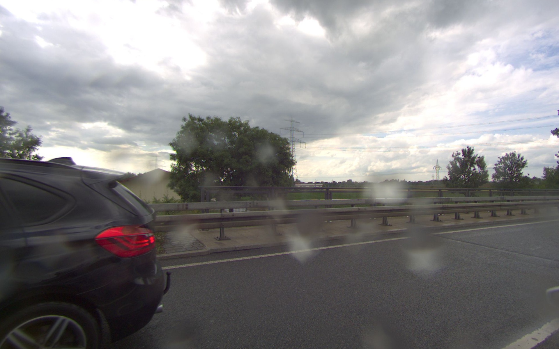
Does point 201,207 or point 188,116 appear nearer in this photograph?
point 201,207

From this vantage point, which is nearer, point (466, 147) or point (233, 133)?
point (233, 133)

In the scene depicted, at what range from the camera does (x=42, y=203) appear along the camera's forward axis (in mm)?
2174

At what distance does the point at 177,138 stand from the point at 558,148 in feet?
321

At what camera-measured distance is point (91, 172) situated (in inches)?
84.3

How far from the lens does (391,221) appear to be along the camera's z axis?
954 cm

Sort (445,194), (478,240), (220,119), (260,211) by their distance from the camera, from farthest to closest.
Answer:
(220,119)
(445,194)
(478,240)
(260,211)

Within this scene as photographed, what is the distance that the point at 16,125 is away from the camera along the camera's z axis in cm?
2195

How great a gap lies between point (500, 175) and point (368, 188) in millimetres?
55156

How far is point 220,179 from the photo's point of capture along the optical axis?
91.9ft

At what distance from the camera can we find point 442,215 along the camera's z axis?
11.3 metres

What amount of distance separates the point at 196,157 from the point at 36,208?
24403 millimetres

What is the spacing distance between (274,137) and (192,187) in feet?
89.9

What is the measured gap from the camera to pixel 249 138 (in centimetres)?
2780

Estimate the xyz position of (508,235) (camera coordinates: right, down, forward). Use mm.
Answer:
(6303, 1563, 7954)

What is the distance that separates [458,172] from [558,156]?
43573 mm

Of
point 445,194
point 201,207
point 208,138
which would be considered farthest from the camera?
point 208,138

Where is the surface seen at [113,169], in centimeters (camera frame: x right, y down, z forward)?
(-130, -6, 223)

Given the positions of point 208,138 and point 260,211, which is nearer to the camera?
point 260,211

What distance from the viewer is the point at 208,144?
1041 inches

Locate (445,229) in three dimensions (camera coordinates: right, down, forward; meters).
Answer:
(4.91, 1.51, 8.58)

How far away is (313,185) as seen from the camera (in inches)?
354

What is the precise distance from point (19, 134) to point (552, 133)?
111552 millimetres
